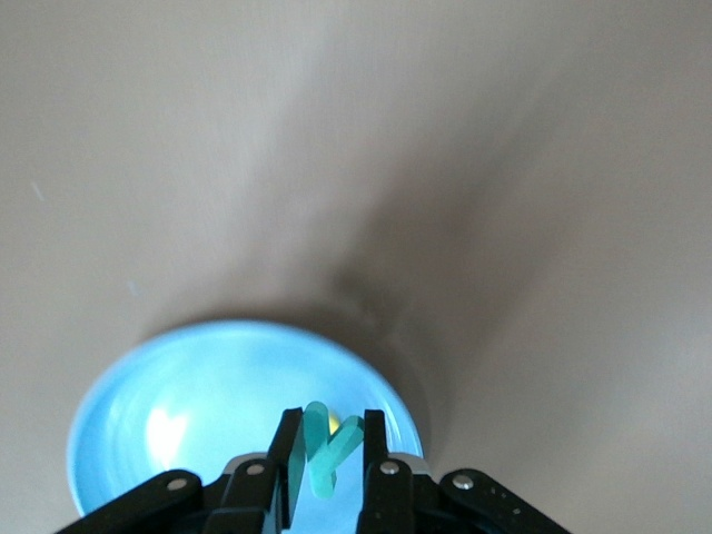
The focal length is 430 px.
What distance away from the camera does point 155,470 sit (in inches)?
10.24

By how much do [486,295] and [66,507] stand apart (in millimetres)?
293

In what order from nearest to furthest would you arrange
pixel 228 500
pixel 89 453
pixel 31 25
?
pixel 228 500 < pixel 31 25 < pixel 89 453

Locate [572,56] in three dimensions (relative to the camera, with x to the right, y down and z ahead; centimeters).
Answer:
(10.5, -10.7, 21.1)

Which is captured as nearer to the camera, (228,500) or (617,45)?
(228,500)

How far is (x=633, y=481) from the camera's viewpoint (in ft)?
0.927

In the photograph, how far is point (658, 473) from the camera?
11.08 inches

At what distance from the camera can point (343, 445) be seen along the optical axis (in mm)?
147

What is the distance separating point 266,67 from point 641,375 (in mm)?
276

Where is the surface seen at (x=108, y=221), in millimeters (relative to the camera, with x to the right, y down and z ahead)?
(-132, -26, 224)

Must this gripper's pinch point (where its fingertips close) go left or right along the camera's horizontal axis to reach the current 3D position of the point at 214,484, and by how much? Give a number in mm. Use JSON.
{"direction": "left", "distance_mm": 30}

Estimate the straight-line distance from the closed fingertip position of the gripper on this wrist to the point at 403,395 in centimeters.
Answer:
10.1

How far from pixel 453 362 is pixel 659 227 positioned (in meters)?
0.136

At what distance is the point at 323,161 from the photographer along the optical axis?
0.220 m

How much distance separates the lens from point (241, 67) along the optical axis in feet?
0.679

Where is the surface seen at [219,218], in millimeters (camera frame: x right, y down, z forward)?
(-73, -28, 226)

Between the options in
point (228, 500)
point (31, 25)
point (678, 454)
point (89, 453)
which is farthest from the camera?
point (678, 454)

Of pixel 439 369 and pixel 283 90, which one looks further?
pixel 439 369

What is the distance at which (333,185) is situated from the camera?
224mm

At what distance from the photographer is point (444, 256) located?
236 millimetres

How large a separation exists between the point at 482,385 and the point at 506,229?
3.73 inches

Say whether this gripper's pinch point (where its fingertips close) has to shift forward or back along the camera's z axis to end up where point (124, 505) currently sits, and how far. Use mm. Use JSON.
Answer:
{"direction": "back", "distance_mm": 64}

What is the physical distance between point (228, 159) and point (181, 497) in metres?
0.161

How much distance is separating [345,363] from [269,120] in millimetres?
130

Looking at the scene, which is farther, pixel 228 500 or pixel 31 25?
pixel 31 25

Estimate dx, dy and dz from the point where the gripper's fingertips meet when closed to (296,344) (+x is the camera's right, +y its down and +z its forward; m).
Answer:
(-0.023, -0.024, 0.061)

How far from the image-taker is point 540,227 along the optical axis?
0.767 ft
